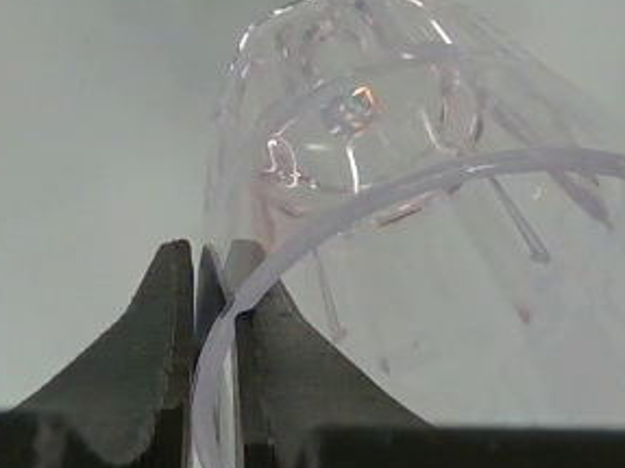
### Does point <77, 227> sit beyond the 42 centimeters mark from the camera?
no

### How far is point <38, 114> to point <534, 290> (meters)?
approximately 0.170 meters

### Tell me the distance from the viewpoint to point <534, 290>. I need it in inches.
approximately 8.7 inches

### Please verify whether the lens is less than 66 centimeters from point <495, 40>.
yes

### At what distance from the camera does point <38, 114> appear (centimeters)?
approximately 28.2 centimeters

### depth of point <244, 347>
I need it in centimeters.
approximately 9.9 centimeters

